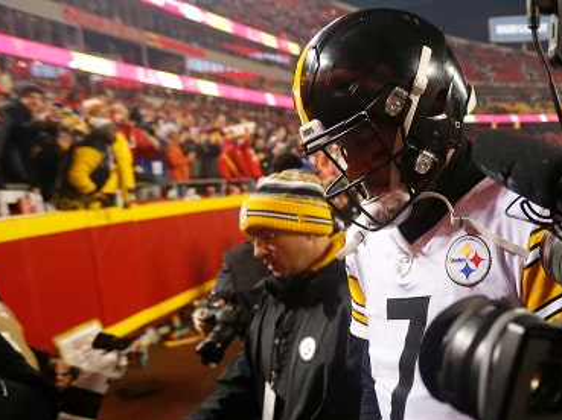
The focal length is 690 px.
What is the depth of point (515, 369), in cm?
48.3
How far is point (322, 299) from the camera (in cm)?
149.2
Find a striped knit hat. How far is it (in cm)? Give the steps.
Position in the image: (288, 204)
Edge pixels: (239, 209), (328, 204)
Size in the image = √((328 − 239)² + (209 − 204)²) = 89 px
True size ≈ 21.1 cm
Distance = focal length × true size / size in the image = 690 × 21.1 / 89 = 163.6 cm
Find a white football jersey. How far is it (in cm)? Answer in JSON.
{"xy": [433, 289], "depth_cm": 95.8}
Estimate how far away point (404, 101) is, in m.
1.02
